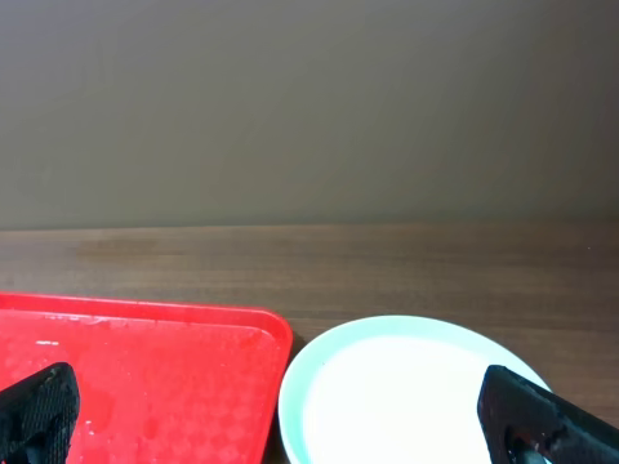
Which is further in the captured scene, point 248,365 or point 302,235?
point 302,235

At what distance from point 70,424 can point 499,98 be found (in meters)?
0.613

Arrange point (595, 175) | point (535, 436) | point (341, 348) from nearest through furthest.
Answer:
point (535, 436) → point (341, 348) → point (595, 175)

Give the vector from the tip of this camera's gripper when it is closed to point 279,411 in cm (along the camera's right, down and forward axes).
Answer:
(-1.4, 8.9, 19.2)

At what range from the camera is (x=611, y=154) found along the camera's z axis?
23.57 inches

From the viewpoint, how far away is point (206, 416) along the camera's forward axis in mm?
314

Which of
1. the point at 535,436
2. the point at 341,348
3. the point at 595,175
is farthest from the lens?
the point at 595,175

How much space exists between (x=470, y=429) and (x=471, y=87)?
43.8 cm

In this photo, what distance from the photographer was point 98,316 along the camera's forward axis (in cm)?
43.4

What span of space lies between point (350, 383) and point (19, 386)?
0.289 m

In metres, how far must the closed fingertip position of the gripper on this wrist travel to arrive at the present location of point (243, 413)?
0.250

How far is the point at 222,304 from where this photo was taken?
456mm

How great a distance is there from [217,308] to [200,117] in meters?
0.305

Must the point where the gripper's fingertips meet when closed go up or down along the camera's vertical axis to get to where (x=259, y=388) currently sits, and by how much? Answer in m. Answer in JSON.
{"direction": "down", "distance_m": 0.094}

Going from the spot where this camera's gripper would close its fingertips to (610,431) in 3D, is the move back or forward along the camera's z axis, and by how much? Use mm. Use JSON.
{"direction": "back", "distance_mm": 27}

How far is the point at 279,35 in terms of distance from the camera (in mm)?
546

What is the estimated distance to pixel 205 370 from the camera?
0.360 m

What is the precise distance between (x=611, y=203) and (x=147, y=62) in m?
0.688

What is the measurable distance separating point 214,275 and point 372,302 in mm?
197

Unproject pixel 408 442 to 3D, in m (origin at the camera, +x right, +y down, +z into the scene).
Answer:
(0.067, 0.144, 0.290)

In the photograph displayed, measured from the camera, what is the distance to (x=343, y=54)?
1.819 feet

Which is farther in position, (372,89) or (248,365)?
(372,89)

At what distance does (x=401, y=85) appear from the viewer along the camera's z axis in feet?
1.868

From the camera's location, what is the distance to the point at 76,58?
1.847 ft

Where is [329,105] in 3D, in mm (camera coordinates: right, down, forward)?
(27, -176, 582)

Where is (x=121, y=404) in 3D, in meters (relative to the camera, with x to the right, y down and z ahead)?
(-0.152, 0.139, 0.327)

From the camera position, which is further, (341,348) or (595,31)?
(595,31)
